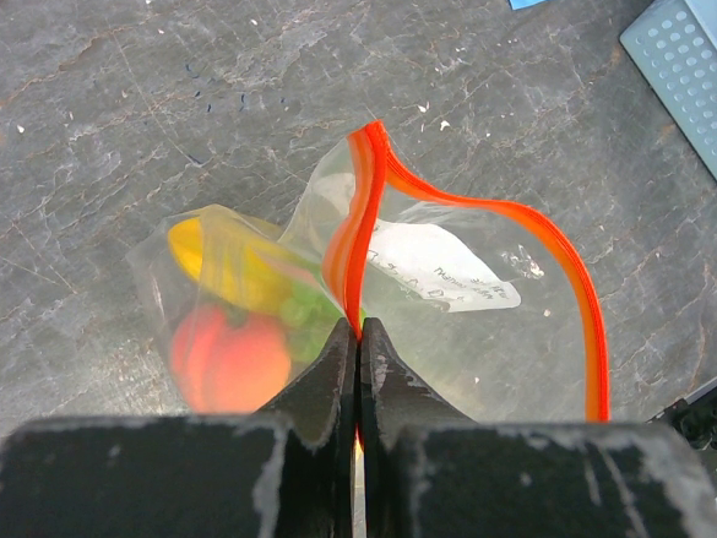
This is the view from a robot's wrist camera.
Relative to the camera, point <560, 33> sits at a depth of 47.9 cm.
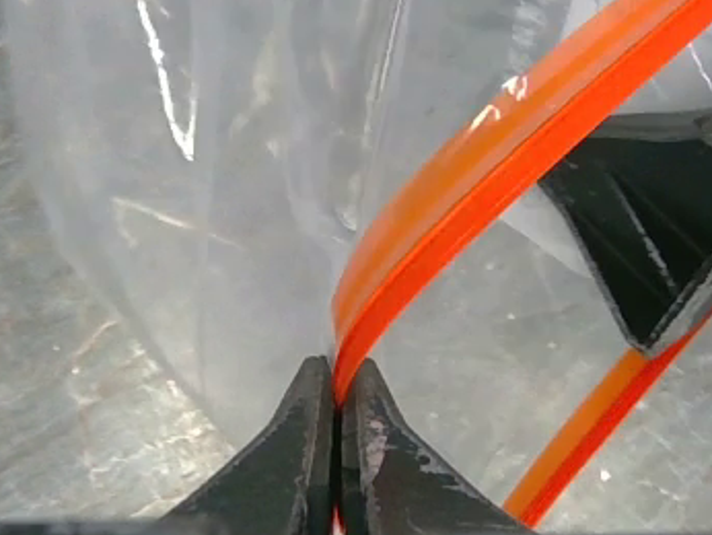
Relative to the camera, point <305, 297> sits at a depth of 40.1 cm.
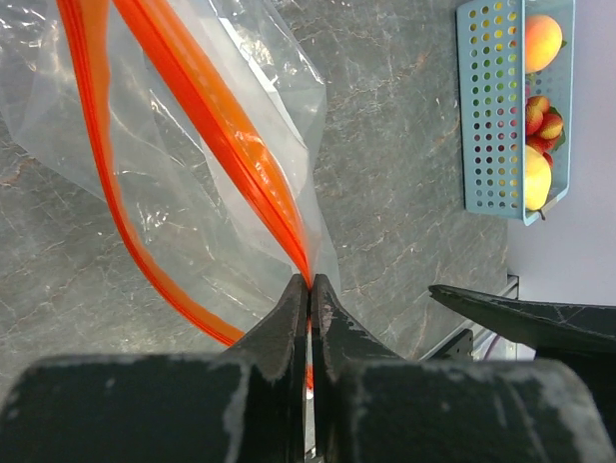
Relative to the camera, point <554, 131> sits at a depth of 53.3 cm.
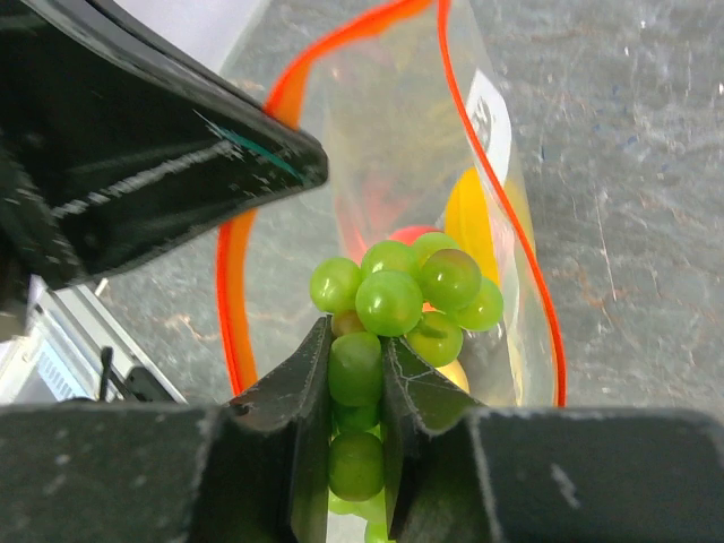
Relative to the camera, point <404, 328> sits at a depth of 12.0 cm.
